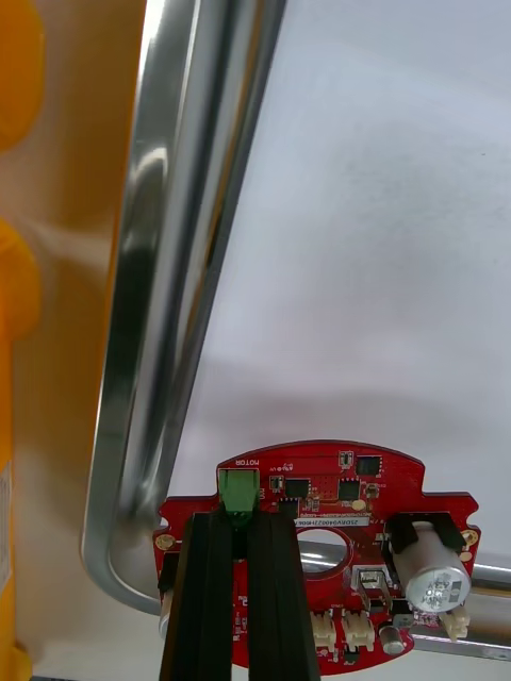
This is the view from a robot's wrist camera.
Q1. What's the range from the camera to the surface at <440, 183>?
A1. About 124 millimetres

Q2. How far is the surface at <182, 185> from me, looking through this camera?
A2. About 104 millimetres

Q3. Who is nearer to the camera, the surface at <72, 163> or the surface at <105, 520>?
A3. The surface at <72, 163>

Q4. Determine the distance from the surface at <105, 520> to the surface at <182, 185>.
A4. About 118 millimetres

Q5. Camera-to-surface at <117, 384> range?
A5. About 123 millimetres

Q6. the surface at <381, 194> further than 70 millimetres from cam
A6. Yes

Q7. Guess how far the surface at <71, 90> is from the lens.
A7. About 115 millimetres

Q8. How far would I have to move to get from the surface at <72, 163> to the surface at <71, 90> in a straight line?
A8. About 19 millimetres

